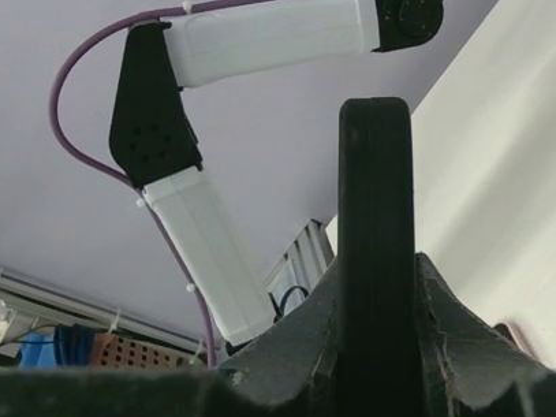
Input: Please determine whether the point at (247, 378) is closer to the camera than the point at (135, 345).
Options: Yes | No
Output: Yes
Input: Could you check if the point at (12, 338) is closer to the camera than 0.6 m?
Options: No | Yes
Output: No
Input: I'd like the distance from the camera to the point at (245, 270).
Options: 0.589 m | 2.256 m | 4.416 m | 1.152 m
Output: 0.589 m
Input: Now find how far the point at (443, 166) is from the point at (245, 270).
Options: 0.141 m | 0.280 m | 0.071 m | 0.555 m
Output: 0.280 m
Input: Is the point at (443, 166) nearer to the point the photo was taken from than the point at (116, 287)?
Options: Yes | No
Output: Yes
Input: Tell me how far into the scene the point at (32, 170) sits, measured from the camera.
Options: 0.858 m | 2.497 m | 1.464 m
Output: 0.858 m
Input: Kindly provide the distance between the point at (247, 378) and the point at (116, 287).
Options: 3.820 m | 2.388 m | 1.493 m | 0.934 m
Output: 0.934 m
